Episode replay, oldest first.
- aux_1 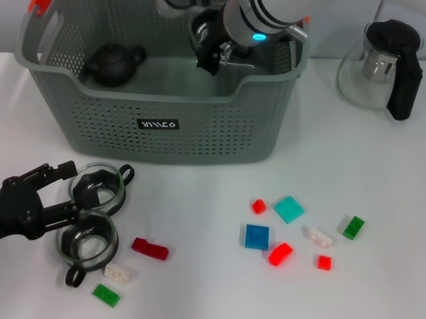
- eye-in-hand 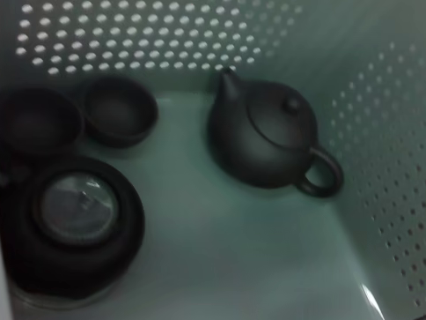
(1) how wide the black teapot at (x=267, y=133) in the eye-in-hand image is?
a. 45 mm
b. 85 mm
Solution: b.
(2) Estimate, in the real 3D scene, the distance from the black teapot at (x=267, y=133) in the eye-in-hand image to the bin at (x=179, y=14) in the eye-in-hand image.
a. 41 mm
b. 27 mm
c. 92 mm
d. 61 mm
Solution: c.
